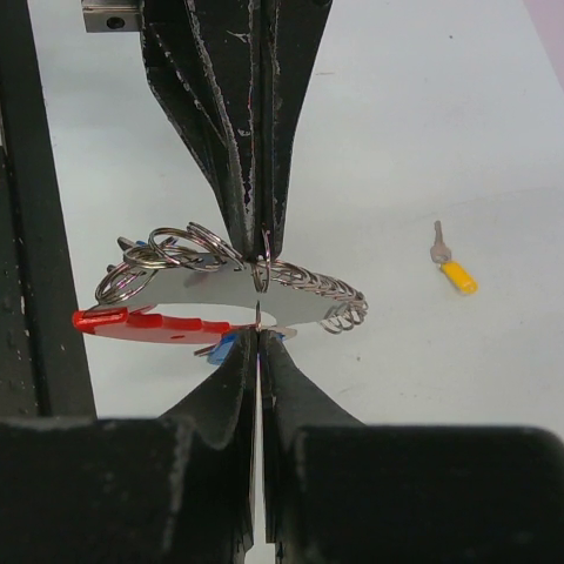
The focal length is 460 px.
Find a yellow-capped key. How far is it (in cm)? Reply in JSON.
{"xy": [451, 269], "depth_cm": 50.4}
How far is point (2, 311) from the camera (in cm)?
37.3
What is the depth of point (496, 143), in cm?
58.7
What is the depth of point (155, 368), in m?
0.398
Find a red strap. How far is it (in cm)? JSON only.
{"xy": [118, 323], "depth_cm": 17.2}
